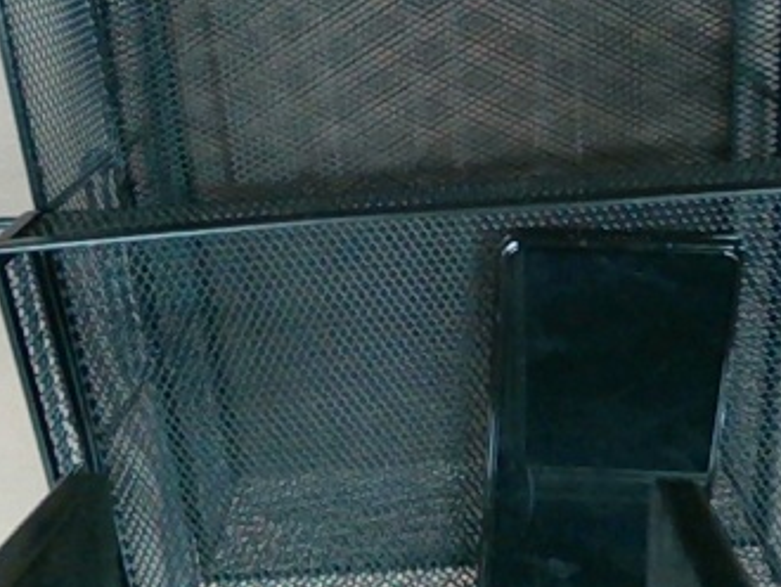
How far from the camera would you say the long black phone @ column 607, row 415 is, in centimetres?
Answer: The long black phone @ column 607, row 415 has a depth from the camera of 27.5 cm.
is the long black phone @ column 607, row 415 more right than the gripper fingers
Yes or no?
Answer: yes
